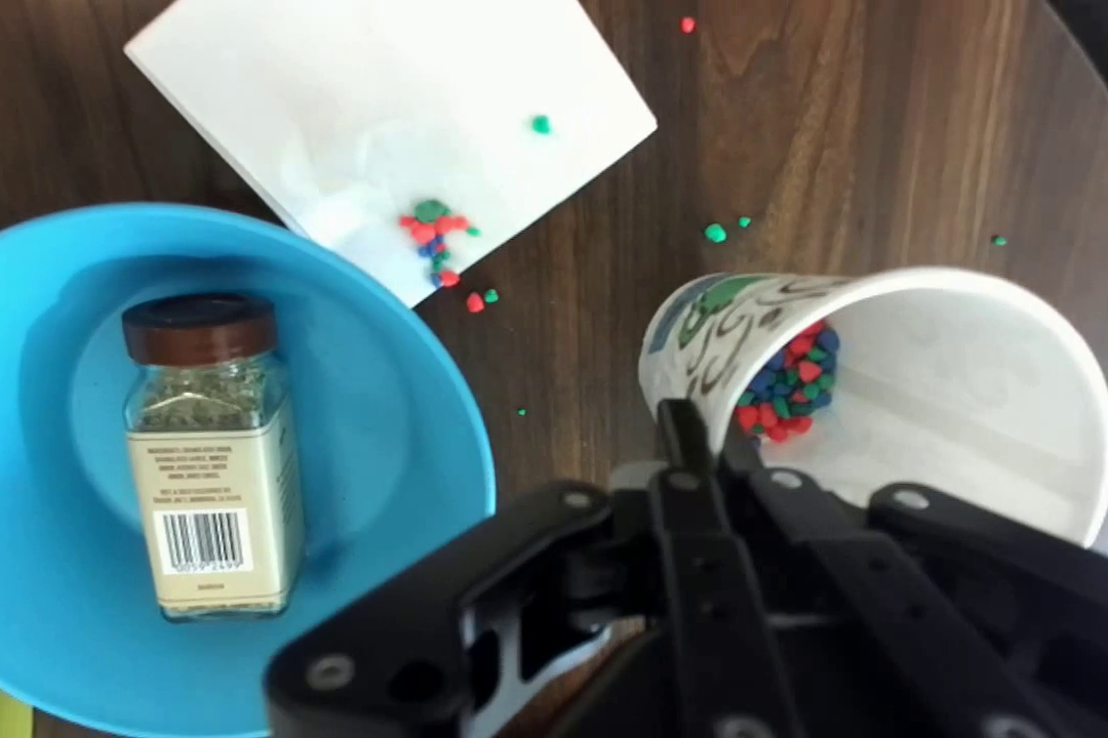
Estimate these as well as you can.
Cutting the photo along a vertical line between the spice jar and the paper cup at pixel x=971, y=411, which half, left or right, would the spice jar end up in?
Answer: left
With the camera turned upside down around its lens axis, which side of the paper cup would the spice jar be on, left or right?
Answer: right
